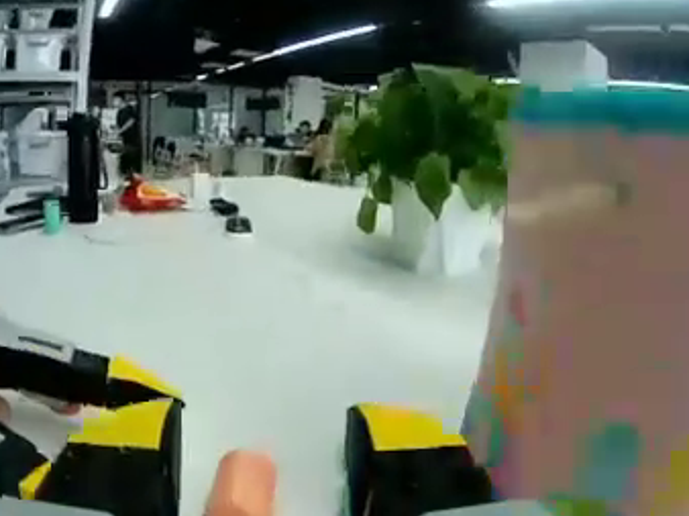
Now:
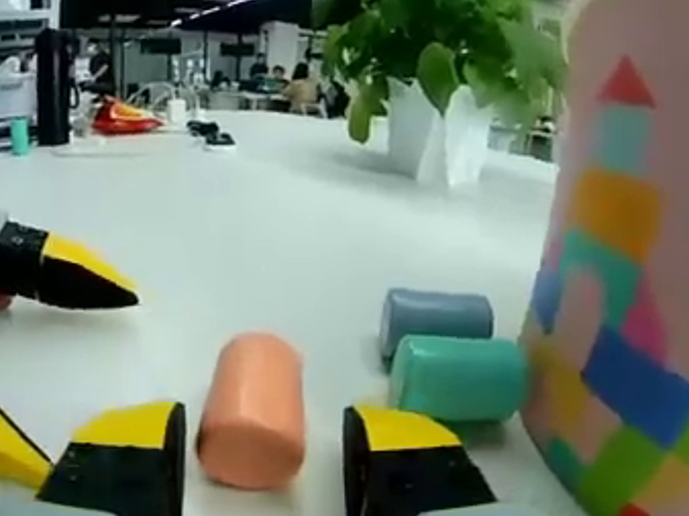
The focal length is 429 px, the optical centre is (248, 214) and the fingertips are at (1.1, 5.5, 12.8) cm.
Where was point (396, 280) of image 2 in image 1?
[375, 385]
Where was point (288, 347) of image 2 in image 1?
[271, 463]
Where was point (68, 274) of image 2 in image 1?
[130, 390]
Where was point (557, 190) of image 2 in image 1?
[485, 349]
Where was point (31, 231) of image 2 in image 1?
[96, 356]
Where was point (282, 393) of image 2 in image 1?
[262, 494]
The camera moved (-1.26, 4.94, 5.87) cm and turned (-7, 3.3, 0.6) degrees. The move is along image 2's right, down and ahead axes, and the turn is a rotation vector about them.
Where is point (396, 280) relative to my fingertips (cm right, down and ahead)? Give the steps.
Same point in image 1: (375, 385)
Lens distortion: too large to triangulate
Estimated depth ≈ 24.3 cm
Right of the camera ≈ 8.8 cm
Down from the camera ≈ 3.9 cm
Offset = (right, down, depth) - fingertips = (8.8, 3.9, 24.3) - (1.1, 5.5, 12.8) = (7.7, -1.6, 11.5) cm
If I closed now, would that point be between the fingertips? no
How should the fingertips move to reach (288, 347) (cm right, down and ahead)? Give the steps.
Same point in image 1: (271, 463)
Lens distortion: too large to triangulate
Estimated depth ≈ 13.4 cm
Right of the camera ≈ 1.3 cm
Down from the camera ≈ 4.3 cm
Offset = (right, down, depth) - fingertips = (1.3, 4.3, 13.4) - (1.1, 5.5, 12.8) = (0.2, -1.2, 0.6) cm
If I closed now, would that point be between the fingertips? maybe
